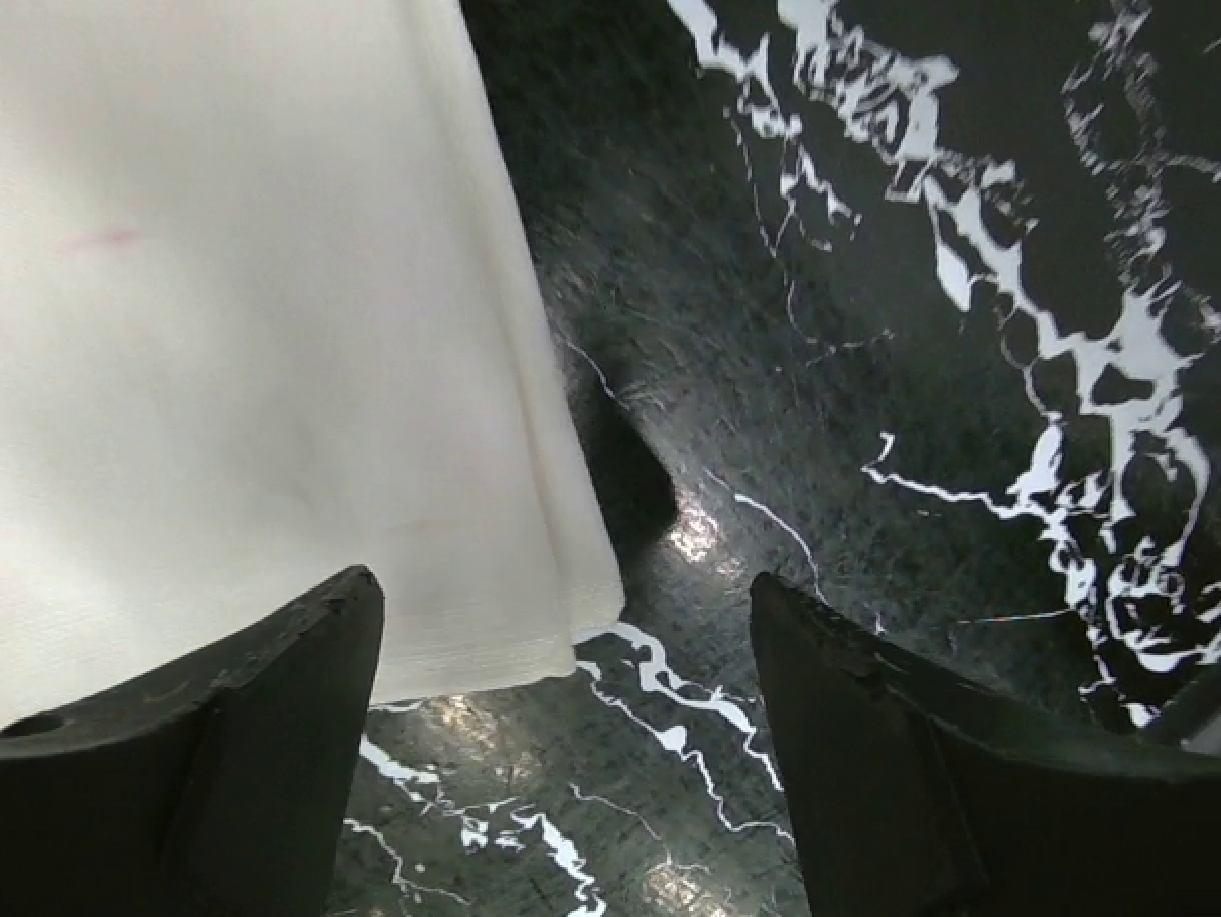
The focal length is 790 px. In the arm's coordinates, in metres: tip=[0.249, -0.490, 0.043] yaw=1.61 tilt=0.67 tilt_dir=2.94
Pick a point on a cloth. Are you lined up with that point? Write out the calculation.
Cloth: pixel (244, 357)
Where the gripper would land if lowered vertically: (559, 571)
Offset right in the picture ≈ -0.060 m
Offset up in the picture ≈ 0.042 m
Picture right, in the arm's axes = (cos(yaw), sin(yaw)) = (cos(1.61), sin(1.61)) = (-0.039, 0.999)
Picture up, in the arm's axes = (-sin(yaw), cos(yaw)) = (-0.999, -0.039)
Move = offset right × picture right + offset up × picture up = -0.060 × (-0.039, 0.999) + 0.042 × (-0.999, -0.039) = (-0.040, -0.062) m
New position = tip + move = (0.249, -0.490) + (-0.040, -0.062) = (0.209, -0.552) m
Length of the move = √((-0.040)² + (-0.062)²) = 0.074 m
Lined up (within 0.02 m)? 0.074 ≥ 0.02, so no
